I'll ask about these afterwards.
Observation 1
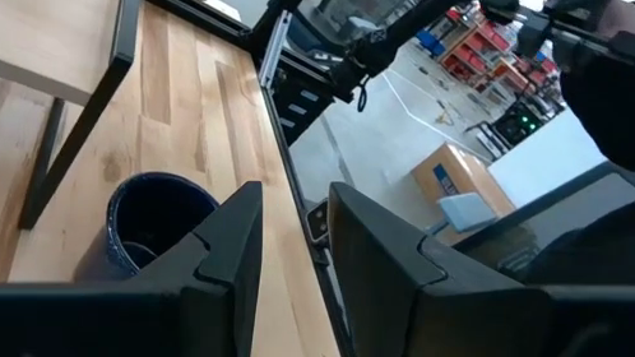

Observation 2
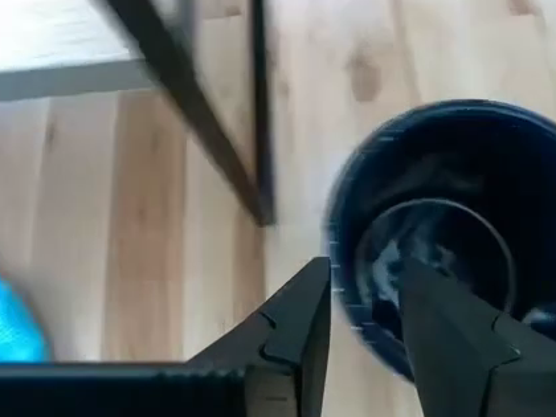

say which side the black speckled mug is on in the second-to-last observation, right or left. Left.
